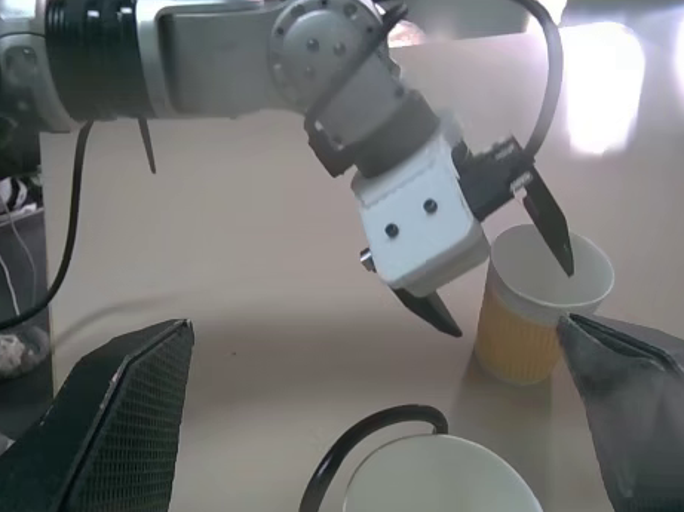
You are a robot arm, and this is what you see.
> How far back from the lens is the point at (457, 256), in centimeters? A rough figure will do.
around 24 centimeters
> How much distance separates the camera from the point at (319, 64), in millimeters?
around 261 millimeters
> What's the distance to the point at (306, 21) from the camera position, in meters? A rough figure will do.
around 0.25 meters
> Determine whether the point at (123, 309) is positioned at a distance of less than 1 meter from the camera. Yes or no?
yes
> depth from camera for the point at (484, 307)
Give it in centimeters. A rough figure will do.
around 39 centimeters
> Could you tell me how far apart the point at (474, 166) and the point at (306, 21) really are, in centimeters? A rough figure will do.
around 10 centimeters
